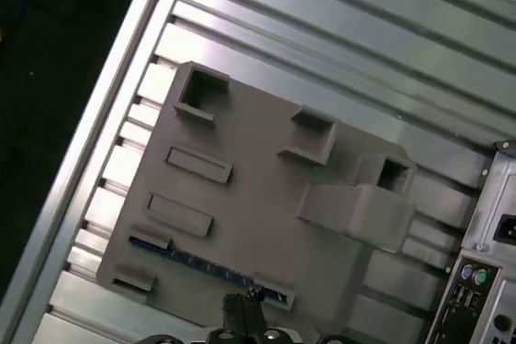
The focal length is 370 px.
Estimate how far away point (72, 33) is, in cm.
113.1
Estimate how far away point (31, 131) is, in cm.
111.4
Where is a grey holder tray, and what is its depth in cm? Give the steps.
Location: (255, 190)
Edges: (137, 170), (365, 260)
Size in pixels = √((365 − 137)² + (260 − 170)²) = 245 px
Actual size ≈ 21.2 cm
Depth = focal length × actual size ÷ size in pixels = 370 × 21.2 ÷ 245 = 32.0 cm
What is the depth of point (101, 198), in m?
0.321
